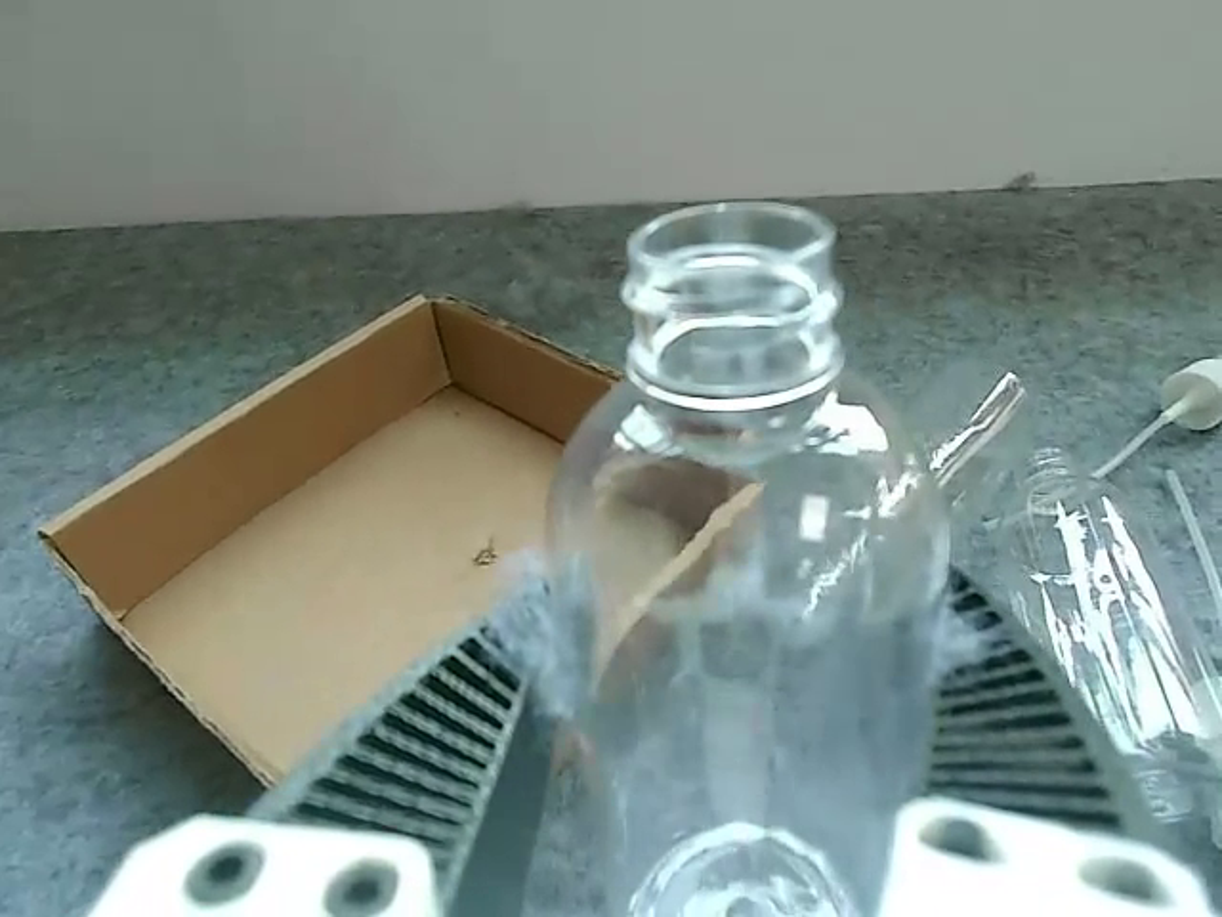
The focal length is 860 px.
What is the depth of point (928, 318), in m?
0.376
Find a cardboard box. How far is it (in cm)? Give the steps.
Pixel: (294, 549)
Endpoints: (148, 663), (542, 343)
Apparent span = sqrt((542 - 148)**2 + (663 - 343)**2) = 508 px
True span ~ 16.0 cm
Distance from the camera = focal length * true span / apparent span = 860 * 16.0 / 508 = 27.1 cm
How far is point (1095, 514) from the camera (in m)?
0.292
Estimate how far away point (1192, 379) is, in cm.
31.2
